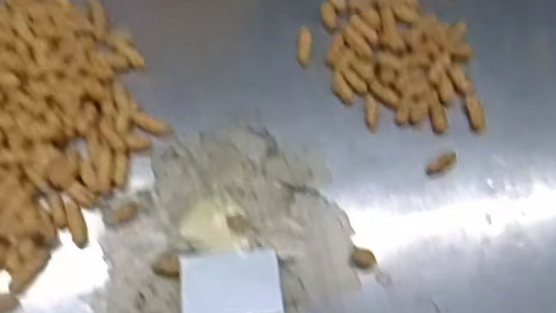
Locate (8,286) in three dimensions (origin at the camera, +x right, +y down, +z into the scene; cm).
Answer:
(-22.6, 10.9, 56.7)

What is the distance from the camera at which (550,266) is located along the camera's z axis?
576 mm

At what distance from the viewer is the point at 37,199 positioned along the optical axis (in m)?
0.583

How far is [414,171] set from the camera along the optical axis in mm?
622

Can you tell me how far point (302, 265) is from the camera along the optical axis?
22.74 inches

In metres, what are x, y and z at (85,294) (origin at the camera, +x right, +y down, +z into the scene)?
(-0.159, 0.114, 0.557)

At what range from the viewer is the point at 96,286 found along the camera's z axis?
560mm

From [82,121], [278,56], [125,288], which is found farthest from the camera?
[278,56]

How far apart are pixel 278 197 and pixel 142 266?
0.132 meters

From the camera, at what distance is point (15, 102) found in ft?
2.057

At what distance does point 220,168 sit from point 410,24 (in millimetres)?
244

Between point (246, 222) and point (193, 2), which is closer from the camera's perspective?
point (246, 222)

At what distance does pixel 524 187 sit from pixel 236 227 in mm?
260

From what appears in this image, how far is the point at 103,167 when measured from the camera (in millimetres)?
603

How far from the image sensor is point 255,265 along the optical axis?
0.559m

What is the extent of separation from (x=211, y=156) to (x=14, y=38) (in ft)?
0.747

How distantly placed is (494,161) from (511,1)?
0.614ft

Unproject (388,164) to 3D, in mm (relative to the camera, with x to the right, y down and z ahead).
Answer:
(102, 8, 625)

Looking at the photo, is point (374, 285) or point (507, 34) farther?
point (507, 34)

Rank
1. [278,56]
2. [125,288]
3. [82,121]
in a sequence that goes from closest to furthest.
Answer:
[125,288] → [82,121] → [278,56]

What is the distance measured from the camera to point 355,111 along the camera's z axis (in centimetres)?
64.9

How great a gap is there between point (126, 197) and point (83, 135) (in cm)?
7.1
